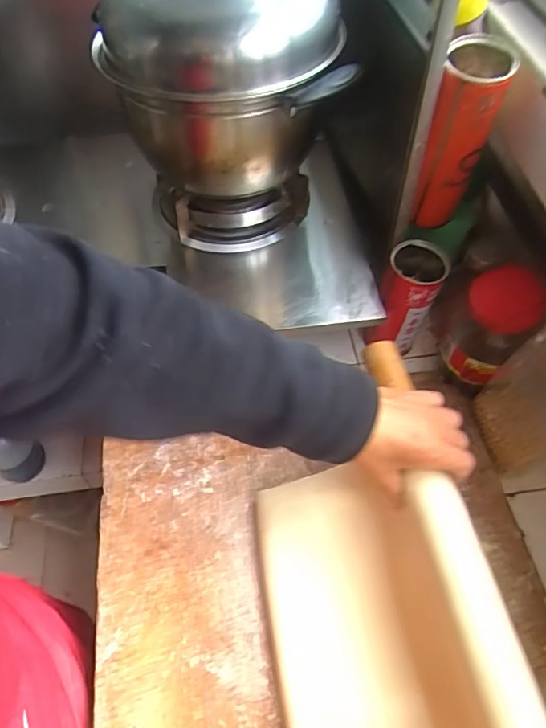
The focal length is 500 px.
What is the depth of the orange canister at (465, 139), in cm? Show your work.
Endpoints: (492, 34), (412, 223)
Actual size ≈ 21.4 cm
Size in the image = √((492 - 412)² + (223 - 34)²) = 205 px
Depth = focal length · actual size / size in the image = 500 · 21.4 / 205 = 52.2 cm
